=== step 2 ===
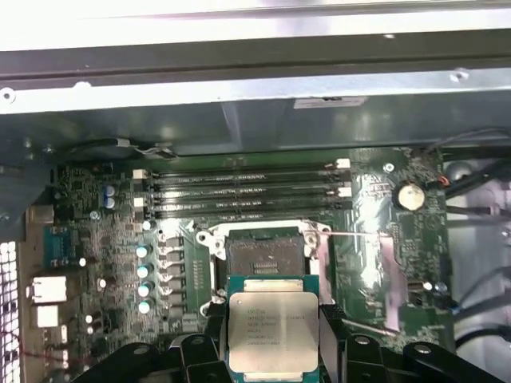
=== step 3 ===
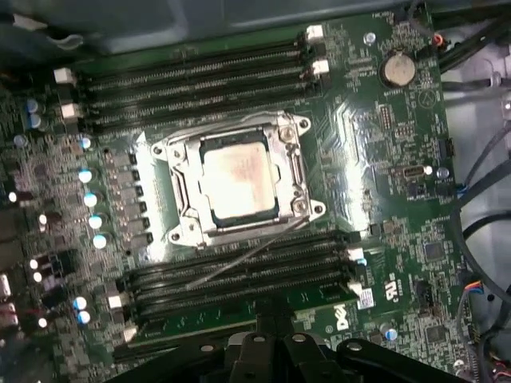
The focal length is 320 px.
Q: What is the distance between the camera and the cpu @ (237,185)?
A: 7.8 inches
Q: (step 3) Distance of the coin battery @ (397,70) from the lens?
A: 7.9 inches
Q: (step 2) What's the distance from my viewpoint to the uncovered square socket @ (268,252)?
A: 9.5 inches
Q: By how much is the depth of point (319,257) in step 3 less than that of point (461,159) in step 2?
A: 2.2 inches
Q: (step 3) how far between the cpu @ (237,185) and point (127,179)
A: 2.7 inches
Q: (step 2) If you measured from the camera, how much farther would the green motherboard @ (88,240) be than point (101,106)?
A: 5.9 inches
